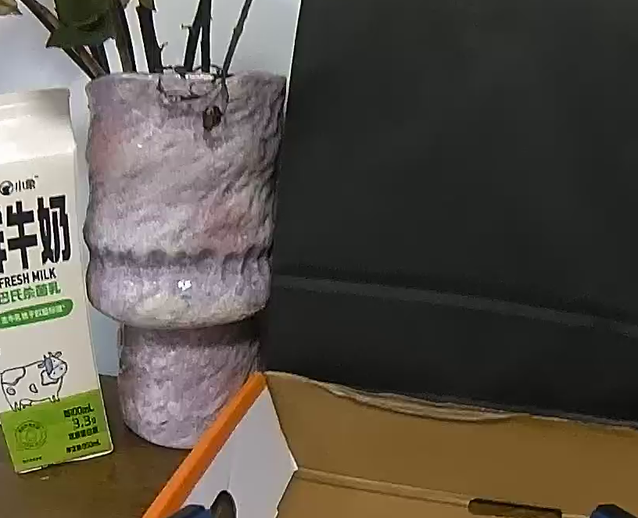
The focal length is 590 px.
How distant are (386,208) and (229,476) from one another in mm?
161

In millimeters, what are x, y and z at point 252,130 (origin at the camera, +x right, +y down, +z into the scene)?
(-38, -73, 324)

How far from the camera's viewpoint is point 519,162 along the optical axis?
291 millimetres

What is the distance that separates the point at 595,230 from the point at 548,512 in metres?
0.17

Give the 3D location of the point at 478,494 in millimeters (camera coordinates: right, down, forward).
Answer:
(94, 139, 318)

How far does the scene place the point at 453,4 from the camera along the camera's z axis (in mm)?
283

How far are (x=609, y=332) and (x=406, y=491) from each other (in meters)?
0.15

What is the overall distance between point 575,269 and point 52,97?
0.32m

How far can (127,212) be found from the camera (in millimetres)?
317

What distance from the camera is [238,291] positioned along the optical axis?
33.9cm

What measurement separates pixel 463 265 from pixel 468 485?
0.13 m

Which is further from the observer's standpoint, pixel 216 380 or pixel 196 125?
pixel 216 380

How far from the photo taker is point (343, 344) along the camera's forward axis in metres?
0.33

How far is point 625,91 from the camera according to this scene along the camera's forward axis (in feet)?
0.88

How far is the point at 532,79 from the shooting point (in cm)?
28.1

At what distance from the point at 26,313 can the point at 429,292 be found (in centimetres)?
23.4

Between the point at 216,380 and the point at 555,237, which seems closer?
the point at 555,237

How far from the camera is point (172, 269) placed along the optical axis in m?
0.33

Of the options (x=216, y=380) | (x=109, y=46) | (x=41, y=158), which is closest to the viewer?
(x=41, y=158)

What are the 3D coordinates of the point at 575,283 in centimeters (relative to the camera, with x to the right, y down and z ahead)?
(13.9, 1.0, 29.7)

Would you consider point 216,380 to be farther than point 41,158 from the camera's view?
Yes

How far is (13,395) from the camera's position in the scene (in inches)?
12.57

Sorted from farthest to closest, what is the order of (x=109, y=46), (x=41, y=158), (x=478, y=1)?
1. (x=109, y=46)
2. (x=41, y=158)
3. (x=478, y=1)
